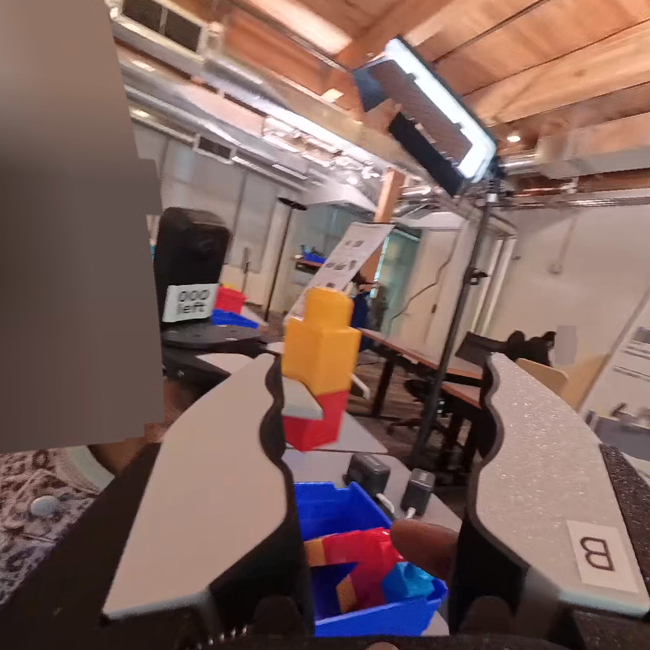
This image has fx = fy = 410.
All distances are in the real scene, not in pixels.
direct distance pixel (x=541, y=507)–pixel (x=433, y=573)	2.6 in
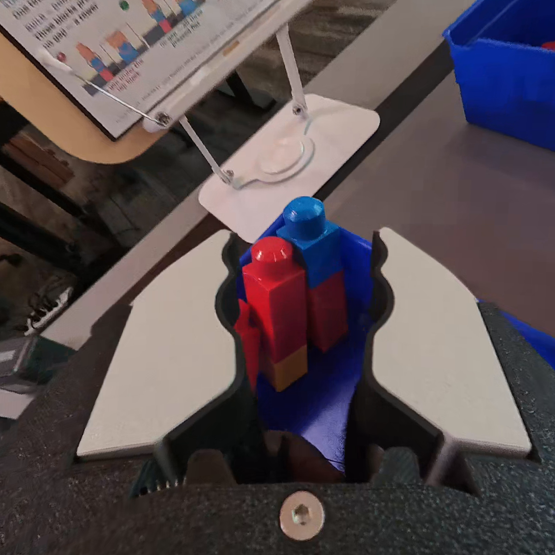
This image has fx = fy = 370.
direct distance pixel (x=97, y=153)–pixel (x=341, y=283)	9.3 in
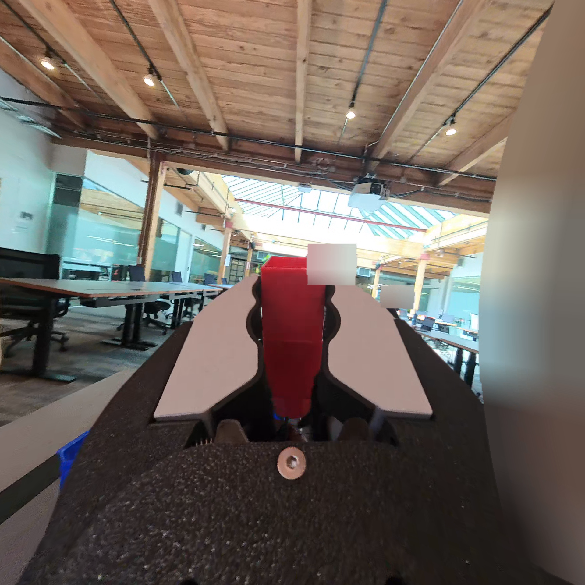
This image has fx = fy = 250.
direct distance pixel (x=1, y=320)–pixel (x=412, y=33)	225.2 in
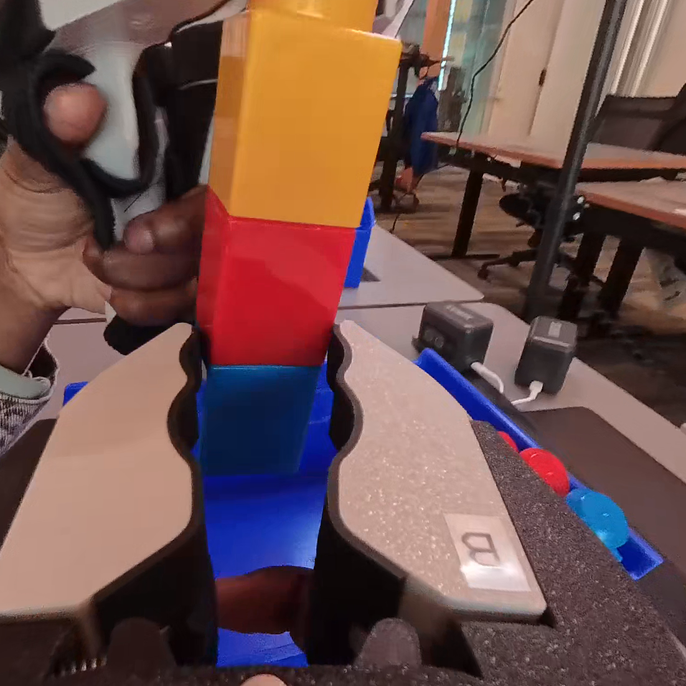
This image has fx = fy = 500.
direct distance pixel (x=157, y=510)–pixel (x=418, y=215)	184.9 in
